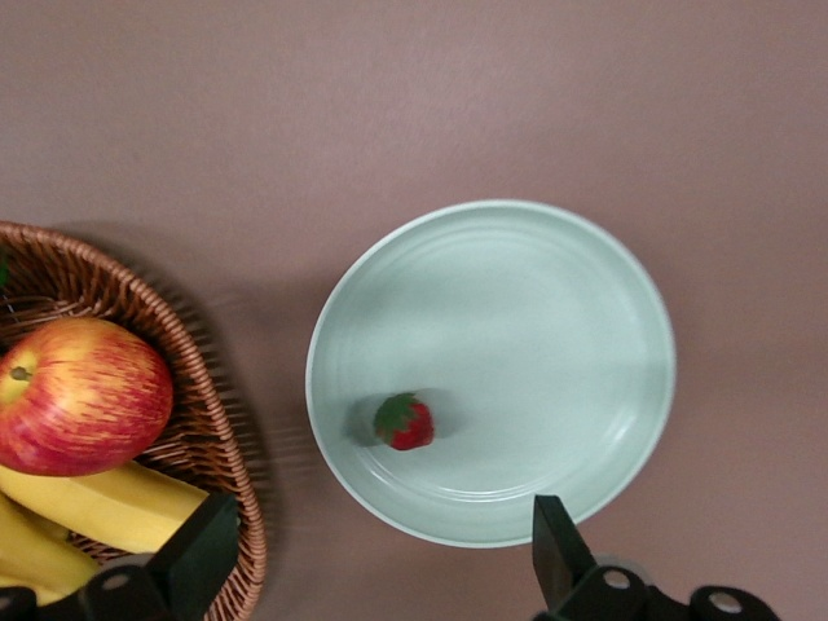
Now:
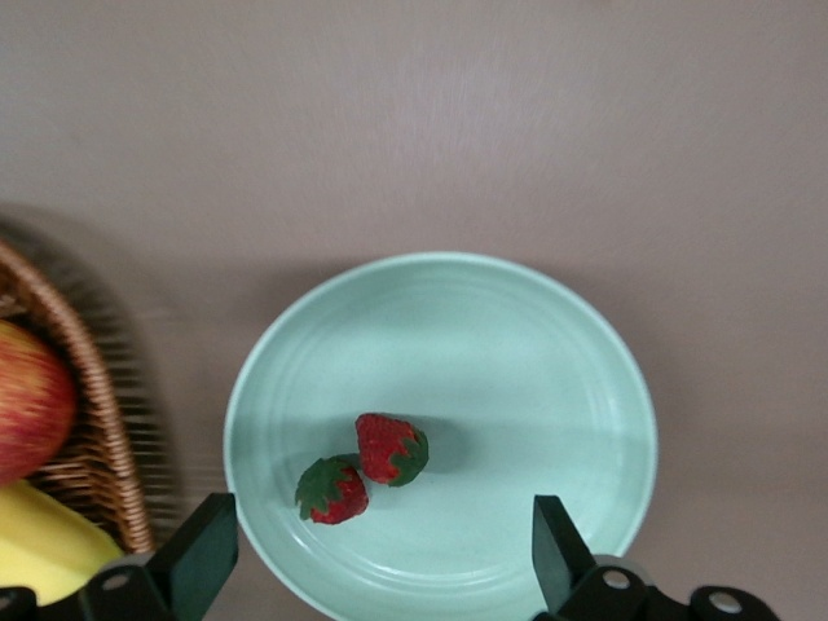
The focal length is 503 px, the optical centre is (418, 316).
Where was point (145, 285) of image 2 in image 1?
[212, 275]
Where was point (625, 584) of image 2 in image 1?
on the gripper
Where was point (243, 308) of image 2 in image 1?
[300, 282]
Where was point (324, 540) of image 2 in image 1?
[398, 475]
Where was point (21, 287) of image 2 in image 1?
[110, 291]
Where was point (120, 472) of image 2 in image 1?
[224, 436]
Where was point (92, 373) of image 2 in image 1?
[188, 352]
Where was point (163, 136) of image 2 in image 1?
[211, 143]
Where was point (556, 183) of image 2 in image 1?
[554, 131]
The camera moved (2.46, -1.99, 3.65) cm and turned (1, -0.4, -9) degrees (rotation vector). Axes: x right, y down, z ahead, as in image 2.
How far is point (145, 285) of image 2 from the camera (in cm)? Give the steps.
In image 1: (212, 275)
Lens distortion: small
Corrected for the turn = (212, 275) rotated by (-1, 0.4, 9) degrees = (225, 253)
Parallax in x = 225 - 145 = 80 px
Pixels from centre = 225 - 418 = -193 px
Depth = (focal length × move right - pixels from centre × move ahead) / parallax = (503 × 2.46 - (-193) × 3.65) / 80 = (1237.38 - (-704.45)) / 80 = 1941.83 / 80 = 24.3 cm
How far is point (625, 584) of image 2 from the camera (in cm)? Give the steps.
In image 1: it moves with the camera, so can't triangulate
Depth ≈ 10.2 cm
